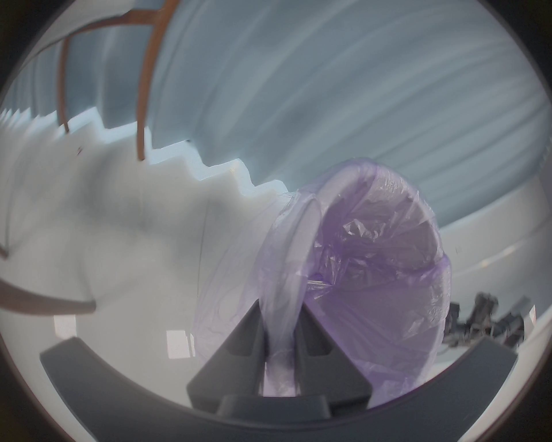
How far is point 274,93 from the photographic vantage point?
30.2 cm

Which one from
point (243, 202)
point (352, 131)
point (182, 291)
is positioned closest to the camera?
point (182, 291)

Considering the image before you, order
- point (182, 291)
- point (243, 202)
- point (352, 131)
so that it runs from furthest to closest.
point (243, 202), point (352, 131), point (182, 291)

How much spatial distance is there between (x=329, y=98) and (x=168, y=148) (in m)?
0.53

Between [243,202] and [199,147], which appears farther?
[243,202]

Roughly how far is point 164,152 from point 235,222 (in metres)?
0.34

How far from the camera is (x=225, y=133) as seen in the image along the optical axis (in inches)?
13.81

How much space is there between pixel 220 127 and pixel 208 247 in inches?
13.16

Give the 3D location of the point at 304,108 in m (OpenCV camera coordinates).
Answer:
(0.079, -0.318, 0.352)

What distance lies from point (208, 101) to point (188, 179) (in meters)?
0.25

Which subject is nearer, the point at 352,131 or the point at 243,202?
the point at 352,131

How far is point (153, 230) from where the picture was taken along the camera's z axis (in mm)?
322

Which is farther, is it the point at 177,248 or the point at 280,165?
the point at 280,165

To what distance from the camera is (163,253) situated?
321 mm

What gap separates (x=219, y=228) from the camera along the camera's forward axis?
17.59 inches

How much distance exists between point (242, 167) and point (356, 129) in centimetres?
45.5

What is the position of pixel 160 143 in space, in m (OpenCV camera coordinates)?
(-0.348, -0.236, 0.347)

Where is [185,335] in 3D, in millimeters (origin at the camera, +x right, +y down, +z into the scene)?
(-223, 282, 276)

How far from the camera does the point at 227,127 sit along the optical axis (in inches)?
13.24

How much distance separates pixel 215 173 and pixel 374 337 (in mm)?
604

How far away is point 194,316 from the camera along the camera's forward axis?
0.31m

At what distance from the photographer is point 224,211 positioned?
1.573 ft

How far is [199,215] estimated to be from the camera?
16.52 inches
